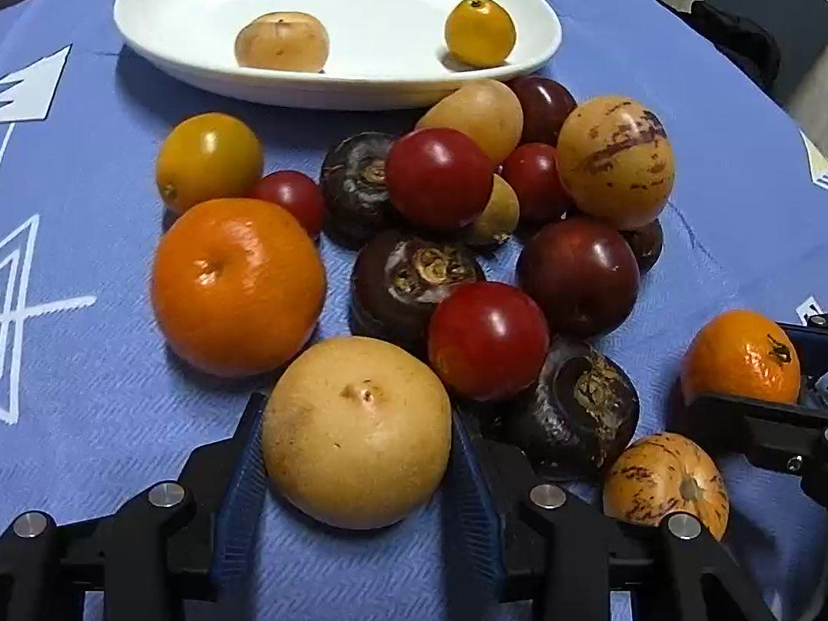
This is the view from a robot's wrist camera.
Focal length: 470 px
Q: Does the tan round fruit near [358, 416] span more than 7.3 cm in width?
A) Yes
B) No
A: B) No
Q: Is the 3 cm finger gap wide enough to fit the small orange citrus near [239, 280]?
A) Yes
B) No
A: B) No
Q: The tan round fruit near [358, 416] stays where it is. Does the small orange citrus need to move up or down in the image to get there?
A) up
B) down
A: B) down
